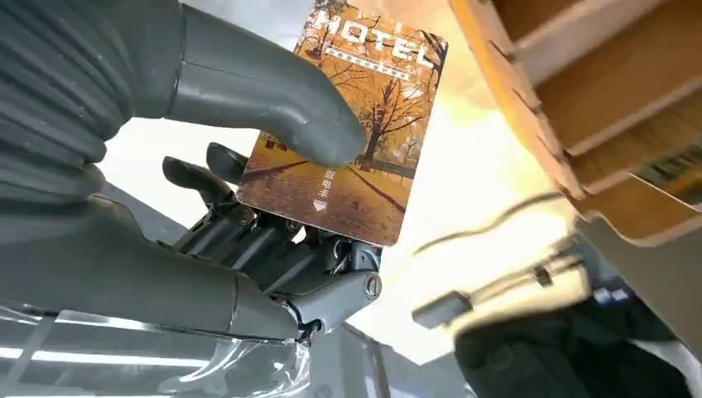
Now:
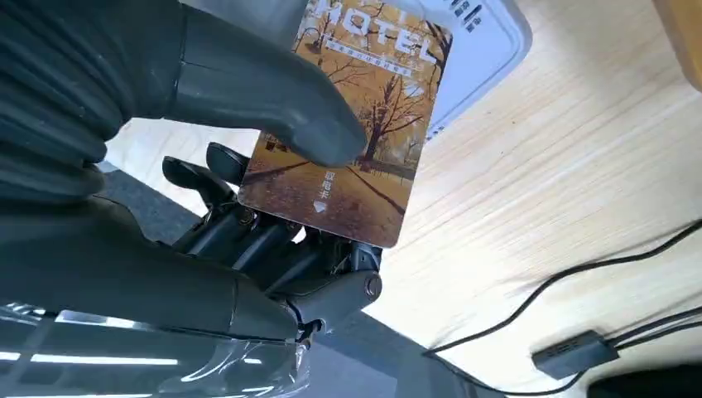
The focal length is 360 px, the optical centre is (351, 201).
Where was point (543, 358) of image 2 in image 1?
[420, 315]
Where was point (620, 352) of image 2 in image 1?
[476, 308]
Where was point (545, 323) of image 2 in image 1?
[420, 285]
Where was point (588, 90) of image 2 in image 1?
[436, 108]
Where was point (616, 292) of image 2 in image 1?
[469, 259]
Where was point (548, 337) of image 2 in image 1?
[423, 297]
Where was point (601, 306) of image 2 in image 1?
[459, 270]
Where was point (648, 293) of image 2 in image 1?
[491, 260]
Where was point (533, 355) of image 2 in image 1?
[412, 312]
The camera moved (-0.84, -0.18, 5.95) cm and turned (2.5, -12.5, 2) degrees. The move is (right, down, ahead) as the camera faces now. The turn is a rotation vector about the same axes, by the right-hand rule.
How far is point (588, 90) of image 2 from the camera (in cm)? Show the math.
In image 1: (436, 108)
Lens distortion: small
Without the rotation = (436, 108) rotated by (-2.5, 12.5, -2) degrees = (520, 113)
Disparity in x = 520 - 588 = -68 px
Pixels from centre = 520 - 351 = 169 px
Depth = (focal length * move right - pixels from centre * move ahead) / disparity = (360 * (-0.84) - 169 * 5.95) / (-68) = (-302.4 - 1005.55) / (-68) = -1307.95 / (-68) = 19.2 cm
